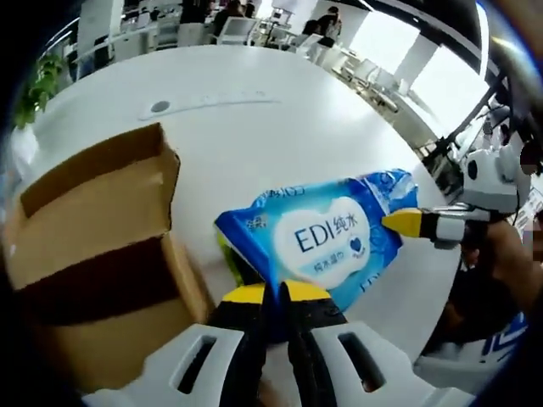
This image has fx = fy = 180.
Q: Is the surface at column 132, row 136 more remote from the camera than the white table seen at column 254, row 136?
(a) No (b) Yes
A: a
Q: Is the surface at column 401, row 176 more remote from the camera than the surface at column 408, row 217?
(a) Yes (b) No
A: a
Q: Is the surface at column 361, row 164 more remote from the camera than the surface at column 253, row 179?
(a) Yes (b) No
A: a
